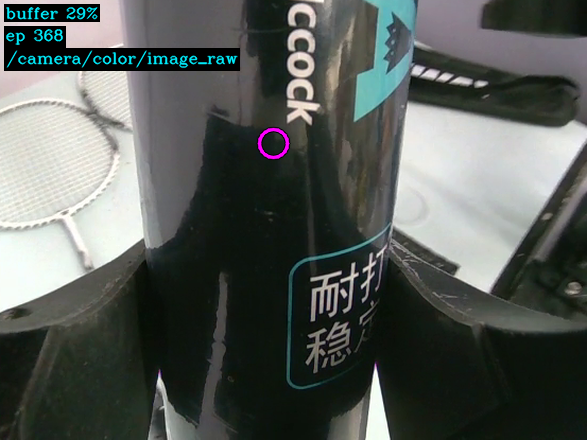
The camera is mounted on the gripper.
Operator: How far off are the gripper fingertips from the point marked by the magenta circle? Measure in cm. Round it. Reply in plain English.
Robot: The Euclidean distance from the gripper fingertips to the point marked by the magenta circle is 8 centimeters.
